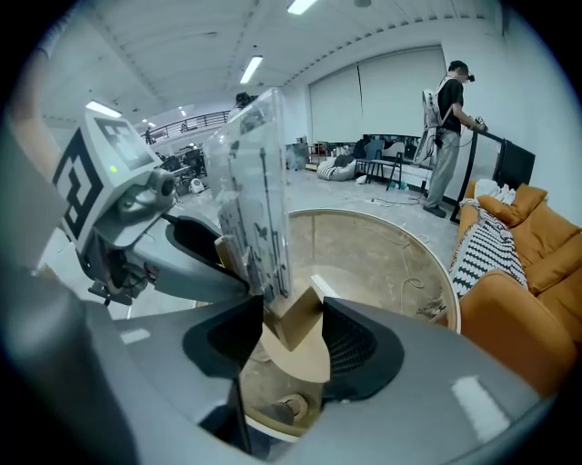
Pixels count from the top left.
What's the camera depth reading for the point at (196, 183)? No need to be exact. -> Depth: 10ft.
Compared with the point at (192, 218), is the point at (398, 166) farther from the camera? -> Yes
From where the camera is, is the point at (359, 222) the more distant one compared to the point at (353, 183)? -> No
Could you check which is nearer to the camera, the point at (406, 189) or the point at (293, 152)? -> The point at (406, 189) is nearer.
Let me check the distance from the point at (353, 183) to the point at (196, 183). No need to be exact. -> Around 12ft, point to point.
